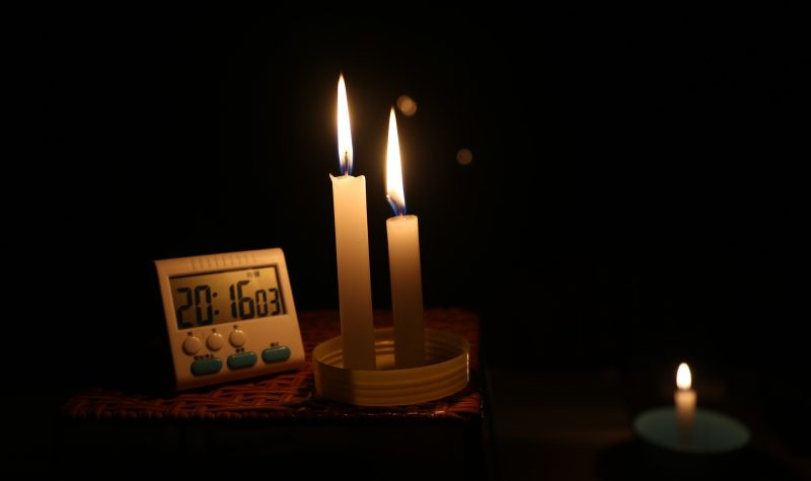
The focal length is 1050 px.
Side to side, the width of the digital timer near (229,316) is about 9 cm.
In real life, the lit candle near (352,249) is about 17 cm long.
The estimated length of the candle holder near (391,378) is 9 cm.
